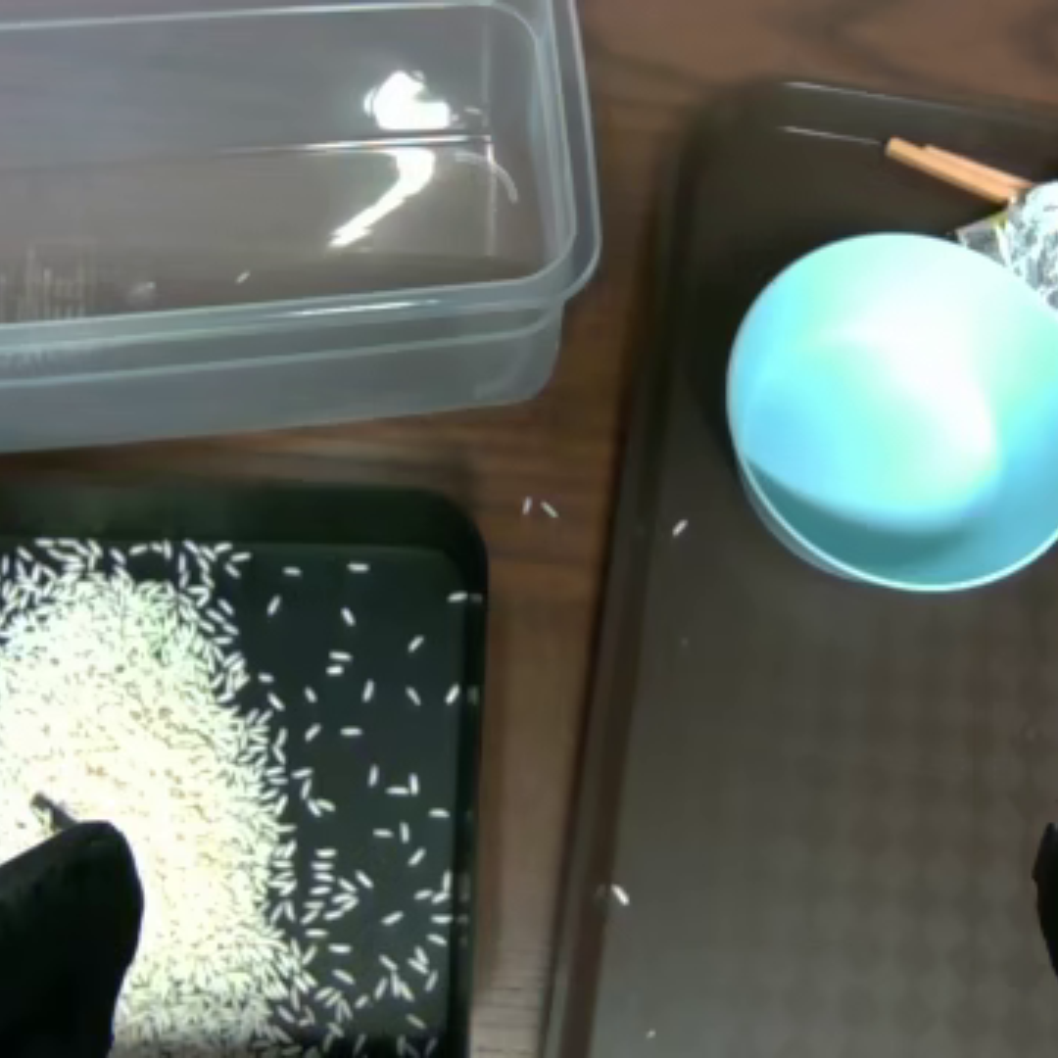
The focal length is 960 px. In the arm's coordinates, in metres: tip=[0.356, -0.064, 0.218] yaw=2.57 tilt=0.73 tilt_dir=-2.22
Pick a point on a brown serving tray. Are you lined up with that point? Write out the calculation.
Brown serving tray: pixel (850, 733)
Spot straight below the gripper: (539, 819)
Gap right in the picture: about 0.104 m
Gap up in the picture: about 0.028 m
Picture right, in the arm's axes = (cos(yaw), sin(yaw)) = (cos(2.57), sin(2.57)) = (-0.841, 0.541)
Picture up, in the arm's axes = (-sin(yaw), cos(yaw)) = (-0.541, -0.841)
Move = gap right * picture right + gap up * picture up = 0.104 * (-0.841, 0.541) + 0.028 * (-0.541, -0.841) = (-0.103, 0.033) m
New position = tip + move = (0.356, -0.064) + (-0.103, 0.033) = (0.253, -0.031) m
Distance to move = sqrt((-0.103)^2 + 0.033^2) = 0.108 m
Lined up (within 0.02 m)? 0.108 >= 0.02, so no
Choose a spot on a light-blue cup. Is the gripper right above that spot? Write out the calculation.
Light-blue cup: pixel (915, 430)
Spot straight below the gripper: (539, 819)
Gap right in the picture: about 0.133 m
Gap up in the picture: about 0.135 m
Picture right, in the arm's axes = (cos(yaw), sin(yaw)) = (cos(2.57), sin(2.57)) = (-0.841, 0.541)
Picture up, in the arm's axes = (-sin(yaw), cos(yaw)) = (-0.541, -0.841)
Move = gap right * picture right + gap up * picture up = 0.133 * (-0.841, 0.541) + 0.135 * (-0.541, -0.841) = (-0.185, -0.042) m
New position = tip + move = (0.356, -0.064) + (-0.185, -0.042) = (0.171, -0.106) m
Distance to move = sqrt((-0.185)^2 + (-0.042)^2) = 0.190 m
Lined up (within 0.02 m)? 0.190 >= 0.02, so no
